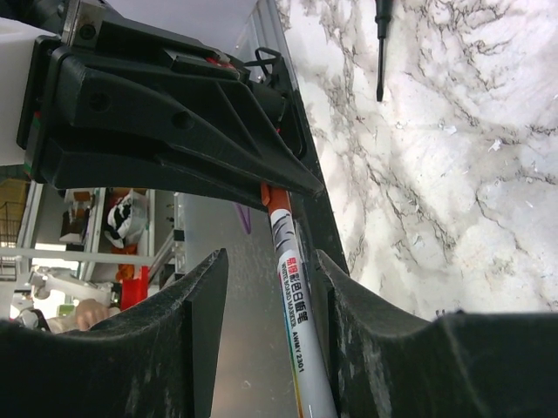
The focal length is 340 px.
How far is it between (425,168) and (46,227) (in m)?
2.296

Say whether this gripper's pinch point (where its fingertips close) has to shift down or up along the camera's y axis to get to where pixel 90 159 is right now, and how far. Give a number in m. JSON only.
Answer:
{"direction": "up", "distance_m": 0.040}

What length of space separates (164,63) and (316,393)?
5.92 inches

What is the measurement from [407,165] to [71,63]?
0.269 metres

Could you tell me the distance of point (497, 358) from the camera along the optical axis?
0.032 m

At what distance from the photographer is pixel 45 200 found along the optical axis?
204.7 centimetres

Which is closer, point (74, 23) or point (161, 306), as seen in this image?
point (161, 306)

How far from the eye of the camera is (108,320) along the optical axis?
76 millimetres

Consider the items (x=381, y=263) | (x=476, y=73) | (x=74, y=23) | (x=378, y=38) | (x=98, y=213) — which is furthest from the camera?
(x=98, y=213)

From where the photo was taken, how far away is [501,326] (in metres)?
0.034

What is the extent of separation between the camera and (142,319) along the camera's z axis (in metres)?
0.077

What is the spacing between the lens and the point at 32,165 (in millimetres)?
138

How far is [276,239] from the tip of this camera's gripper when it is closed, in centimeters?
0.8

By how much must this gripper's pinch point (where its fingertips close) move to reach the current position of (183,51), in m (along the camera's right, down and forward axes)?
(-0.043, -0.098, 0.019)

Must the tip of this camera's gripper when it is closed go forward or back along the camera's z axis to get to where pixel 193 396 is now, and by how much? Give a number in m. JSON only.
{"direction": "back", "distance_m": 0.056}

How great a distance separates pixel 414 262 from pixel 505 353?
27.5cm

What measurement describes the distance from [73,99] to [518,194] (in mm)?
259

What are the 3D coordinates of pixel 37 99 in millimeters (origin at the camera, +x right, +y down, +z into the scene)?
(-94, -43, 130)

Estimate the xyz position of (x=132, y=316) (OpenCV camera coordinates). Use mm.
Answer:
(-35, 25, 80)

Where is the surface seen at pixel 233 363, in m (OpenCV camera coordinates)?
(-0.077, 0.243, 0.542)

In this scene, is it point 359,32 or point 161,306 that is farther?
point 359,32

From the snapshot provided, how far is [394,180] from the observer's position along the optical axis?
32.0 cm

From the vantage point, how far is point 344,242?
36.6 centimetres

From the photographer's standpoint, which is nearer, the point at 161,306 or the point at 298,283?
the point at 161,306

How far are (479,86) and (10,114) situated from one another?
29.5 cm

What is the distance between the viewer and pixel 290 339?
0.116 m

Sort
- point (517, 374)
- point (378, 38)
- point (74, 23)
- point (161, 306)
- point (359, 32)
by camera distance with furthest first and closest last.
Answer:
point (359, 32) → point (378, 38) → point (74, 23) → point (161, 306) → point (517, 374)
